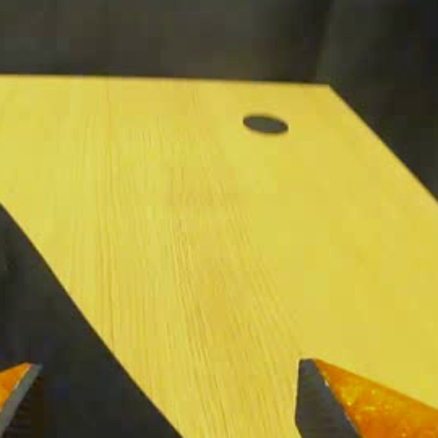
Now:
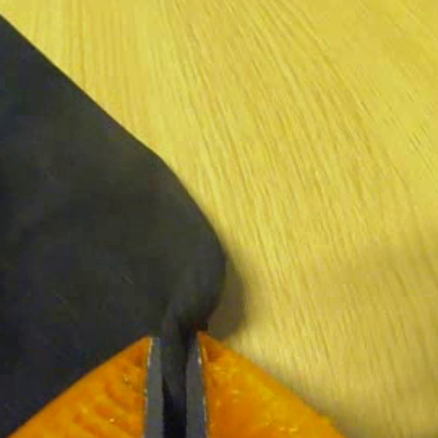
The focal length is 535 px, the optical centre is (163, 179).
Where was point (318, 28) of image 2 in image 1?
[297, 321]
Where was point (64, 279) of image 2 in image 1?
out of view
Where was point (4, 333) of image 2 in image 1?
out of view
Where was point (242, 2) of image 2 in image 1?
[240, 286]
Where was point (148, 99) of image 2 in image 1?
[157, 372]
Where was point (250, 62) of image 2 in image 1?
[240, 349]
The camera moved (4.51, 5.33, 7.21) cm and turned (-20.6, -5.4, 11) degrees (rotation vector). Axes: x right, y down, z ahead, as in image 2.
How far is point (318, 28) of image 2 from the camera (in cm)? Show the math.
Same point in image 1: (297, 321)
Lens distortion: too large to triangulate
Depth ≈ 26.3 cm
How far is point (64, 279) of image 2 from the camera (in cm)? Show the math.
Same point in image 1: out of view, so can't triangulate
Depth ≈ 17.4 cm
